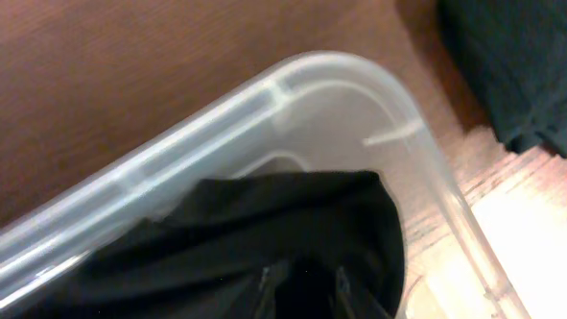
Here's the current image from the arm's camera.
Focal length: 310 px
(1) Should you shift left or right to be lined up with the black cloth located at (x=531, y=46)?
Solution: Right.
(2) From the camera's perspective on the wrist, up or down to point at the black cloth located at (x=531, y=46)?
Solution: Up.
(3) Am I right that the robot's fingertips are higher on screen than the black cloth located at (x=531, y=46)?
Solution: No.
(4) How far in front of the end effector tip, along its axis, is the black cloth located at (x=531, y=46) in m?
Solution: ~0.156 m.
